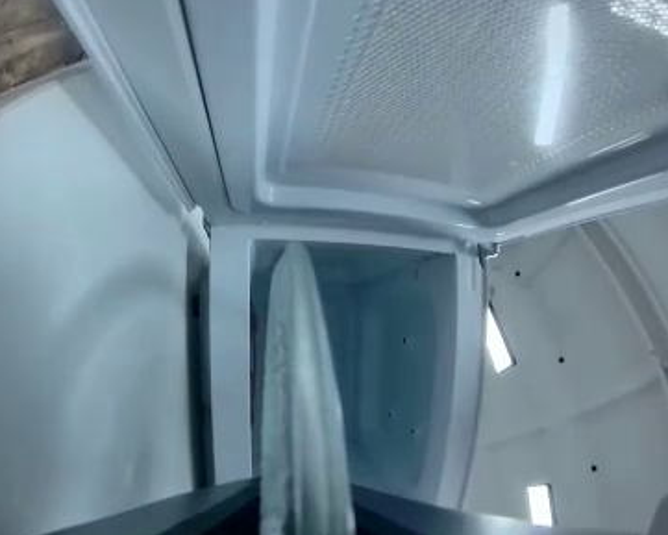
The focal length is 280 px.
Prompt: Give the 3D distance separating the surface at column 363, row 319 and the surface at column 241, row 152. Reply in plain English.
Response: Roughly 37.6 cm.

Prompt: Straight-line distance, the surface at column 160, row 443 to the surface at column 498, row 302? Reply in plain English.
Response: ~376.9 cm

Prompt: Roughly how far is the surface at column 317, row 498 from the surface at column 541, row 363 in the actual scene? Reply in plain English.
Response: Roughly 344.8 cm in a straight line.

